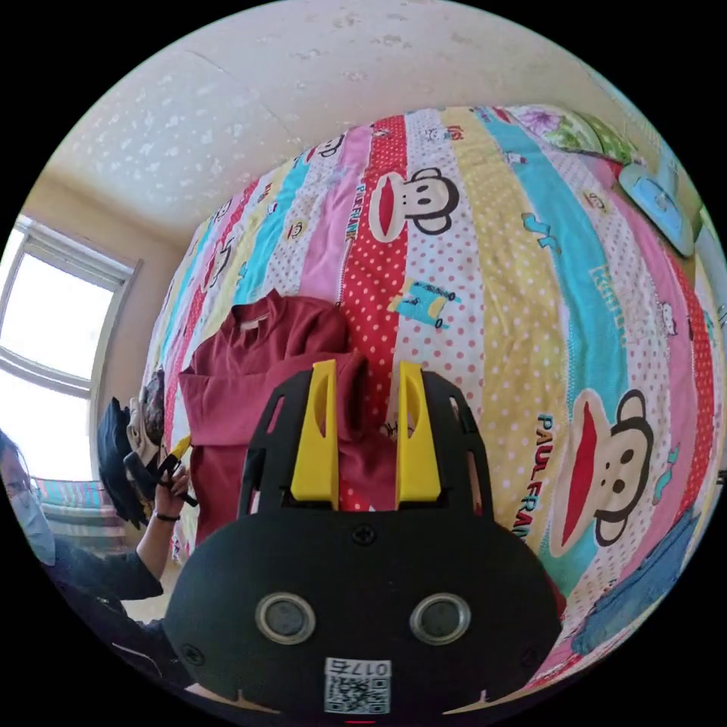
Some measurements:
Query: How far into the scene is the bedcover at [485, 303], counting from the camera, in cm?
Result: 22.6 cm
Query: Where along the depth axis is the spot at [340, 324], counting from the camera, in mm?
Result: 289 mm
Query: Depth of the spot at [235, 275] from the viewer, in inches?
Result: 19.1 in
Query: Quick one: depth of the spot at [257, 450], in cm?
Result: 7.0 cm
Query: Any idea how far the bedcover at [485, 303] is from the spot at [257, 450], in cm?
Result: 26.8 cm
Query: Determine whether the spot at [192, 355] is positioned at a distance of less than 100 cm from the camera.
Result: Yep
